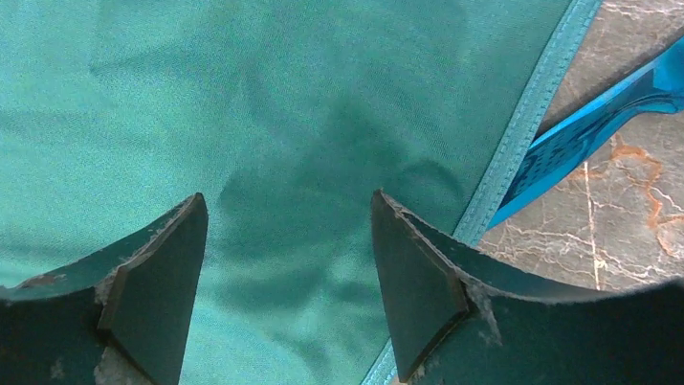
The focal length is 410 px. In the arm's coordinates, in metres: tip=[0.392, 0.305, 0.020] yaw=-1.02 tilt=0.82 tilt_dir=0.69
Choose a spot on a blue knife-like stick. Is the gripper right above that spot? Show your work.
Blue knife-like stick: at (659, 90)
Going straight down, the gripper lands at: (292, 198)
Gap right in the picture ≈ 0.121 m
Gap up in the picture ≈ 0.039 m
Picture right, in the arm's axes = (cos(yaw), sin(yaw)) = (cos(-1.02), sin(-1.02)) = (0.523, -0.852)
Picture up, in the arm's axes = (-sin(yaw), cos(yaw)) = (0.852, 0.523)
Move = gap right × picture right + gap up × picture up = 0.121 × (0.523, -0.852) + 0.039 × (0.852, 0.523) = (0.097, -0.083) m
Goal = tip + move = (0.392, 0.305) + (0.097, -0.083) = (0.489, 0.222) m
Length of the move = √(0.097² + (-0.083)²) = 0.128 m
Lined up (within 0.02 m)? 0.128 ≥ 0.02, so no
